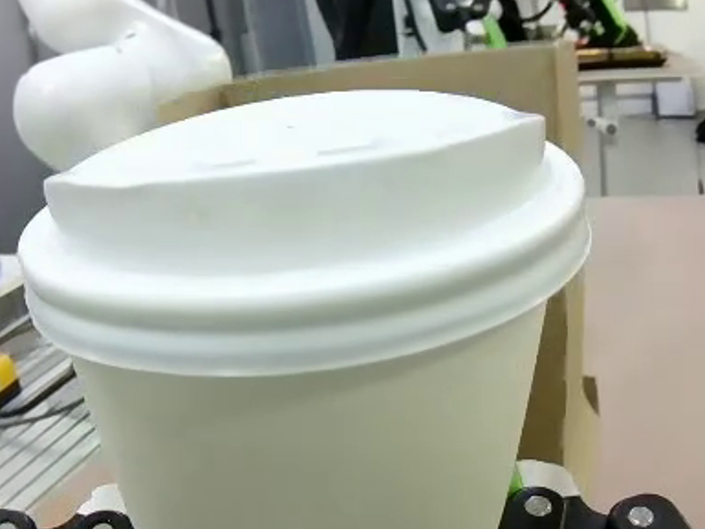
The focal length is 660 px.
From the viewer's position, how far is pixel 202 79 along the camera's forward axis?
2.274ft

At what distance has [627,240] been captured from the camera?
2.017 feet

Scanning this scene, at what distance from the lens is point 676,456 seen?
1.051ft

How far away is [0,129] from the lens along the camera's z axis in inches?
119.52

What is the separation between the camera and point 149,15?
0.673 meters

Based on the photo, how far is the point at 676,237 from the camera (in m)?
0.599

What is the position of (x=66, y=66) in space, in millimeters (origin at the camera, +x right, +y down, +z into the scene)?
(-276, -193, 589)

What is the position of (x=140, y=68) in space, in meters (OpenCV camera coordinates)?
(-0.217, -0.202, 0.643)

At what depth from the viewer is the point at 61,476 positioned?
1.998 feet

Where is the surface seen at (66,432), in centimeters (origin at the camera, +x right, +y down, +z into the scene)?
(-31.4, 18.9, 67.7)

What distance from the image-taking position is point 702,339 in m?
0.423

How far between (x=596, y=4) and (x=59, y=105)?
0.484 metres

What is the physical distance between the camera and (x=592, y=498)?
30.5cm
